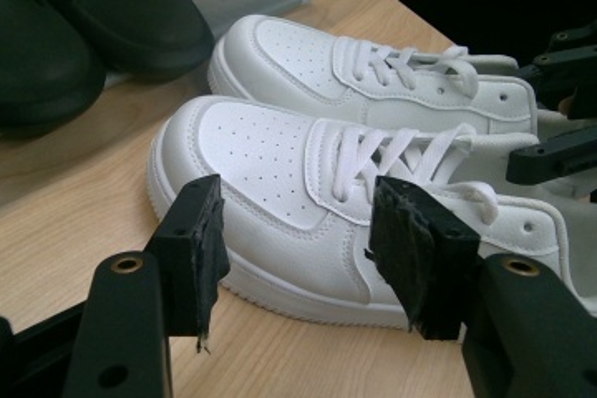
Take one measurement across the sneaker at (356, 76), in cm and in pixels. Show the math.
True size ≈ 19.4 cm
Edges: (214, 54), (535, 105)
Apparent size = sqrt((535 - 214)^2 + (105 - 54)^2) = 325 px
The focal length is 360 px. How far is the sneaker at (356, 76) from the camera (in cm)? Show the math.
Distance from the camera = focal length * true size / apparent size = 360 * 19.4 / 325 = 21.5 cm
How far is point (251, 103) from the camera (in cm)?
19.2
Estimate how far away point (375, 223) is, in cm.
10.8
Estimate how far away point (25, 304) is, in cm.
15.9
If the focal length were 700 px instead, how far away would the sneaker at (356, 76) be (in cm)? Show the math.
Distance from the camera = focal length * true size / apparent size = 700 * 19.4 / 325 = 41.8 cm
